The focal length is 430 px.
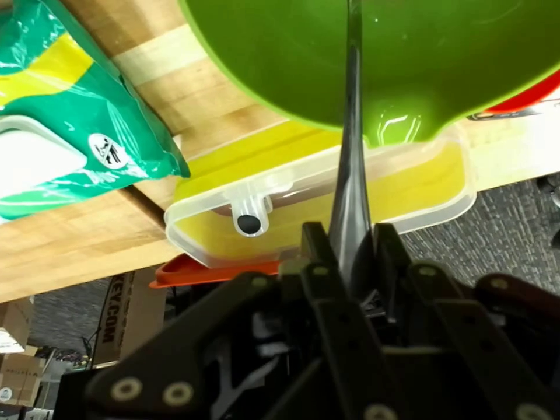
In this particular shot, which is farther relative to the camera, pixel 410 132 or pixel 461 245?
pixel 461 245

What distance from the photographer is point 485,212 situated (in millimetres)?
2297

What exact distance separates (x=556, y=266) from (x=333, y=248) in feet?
10.963

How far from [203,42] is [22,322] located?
2271mm

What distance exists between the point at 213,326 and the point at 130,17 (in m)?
0.230

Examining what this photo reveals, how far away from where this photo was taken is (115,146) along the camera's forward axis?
29.5cm

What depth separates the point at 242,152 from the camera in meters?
0.329

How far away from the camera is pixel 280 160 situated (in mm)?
304

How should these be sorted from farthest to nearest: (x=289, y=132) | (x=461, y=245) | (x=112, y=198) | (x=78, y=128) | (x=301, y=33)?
(x=461, y=245), (x=112, y=198), (x=289, y=132), (x=78, y=128), (x=301, y=33)

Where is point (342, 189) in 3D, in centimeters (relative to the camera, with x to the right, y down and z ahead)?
(2.4, -0.8, 16.4)

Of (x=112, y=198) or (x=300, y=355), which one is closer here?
(x=300, y=355)

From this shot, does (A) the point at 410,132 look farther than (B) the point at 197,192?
No

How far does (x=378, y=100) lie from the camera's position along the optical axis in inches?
8.90

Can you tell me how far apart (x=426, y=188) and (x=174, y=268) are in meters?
0.249

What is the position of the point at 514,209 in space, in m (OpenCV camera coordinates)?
(1.246, -0.002, 2.288)

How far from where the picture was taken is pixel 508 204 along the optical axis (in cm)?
224.1

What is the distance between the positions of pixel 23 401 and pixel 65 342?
0.559m

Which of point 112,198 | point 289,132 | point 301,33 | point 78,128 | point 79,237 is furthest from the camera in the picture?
point 79,237

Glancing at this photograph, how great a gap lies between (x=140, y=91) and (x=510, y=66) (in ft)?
0.773

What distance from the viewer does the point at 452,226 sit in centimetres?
241.0

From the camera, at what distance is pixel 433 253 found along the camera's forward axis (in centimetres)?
267.3

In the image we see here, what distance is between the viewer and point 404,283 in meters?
0.134

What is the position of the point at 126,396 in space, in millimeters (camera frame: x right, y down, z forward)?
(-29, 35, 80)
